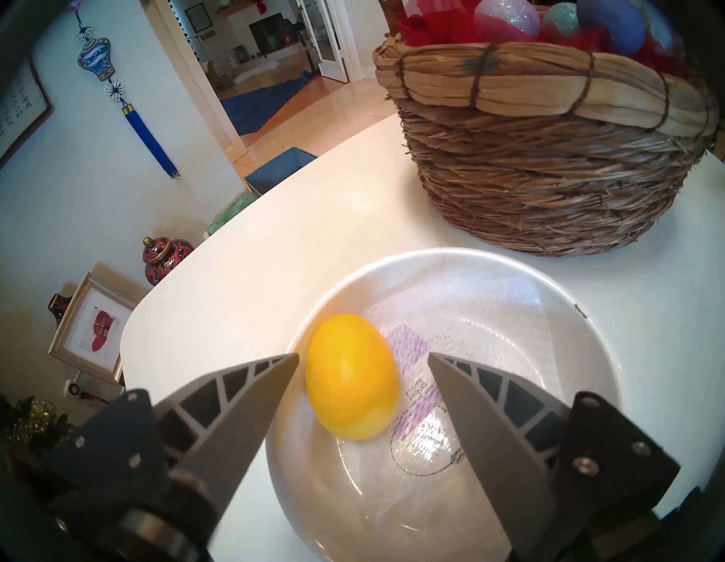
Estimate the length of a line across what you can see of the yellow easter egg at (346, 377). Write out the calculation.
Physical span ≈ 4.0 cm
Edges: (305, 389), (396, 364)
Span in the image = √((396 − 305)² + (389 − 364)²) = 94 px
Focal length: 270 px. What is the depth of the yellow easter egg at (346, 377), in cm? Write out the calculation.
Depth = focal length × physical span ÷ span in the image = 270 × 4.0 ÷ 94 = 11.5 cm
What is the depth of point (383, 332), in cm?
15.1
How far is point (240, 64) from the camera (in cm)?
392.6
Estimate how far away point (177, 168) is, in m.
1.055
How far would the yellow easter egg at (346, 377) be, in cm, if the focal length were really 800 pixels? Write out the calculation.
Depth = focal length × physical span ÷ span in the image = 800 × 4.0 ÷ 94 = 34.0 cm
